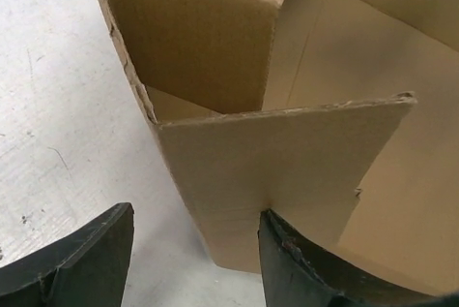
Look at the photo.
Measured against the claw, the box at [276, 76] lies right.
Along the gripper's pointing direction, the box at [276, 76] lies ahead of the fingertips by 7.2 in.
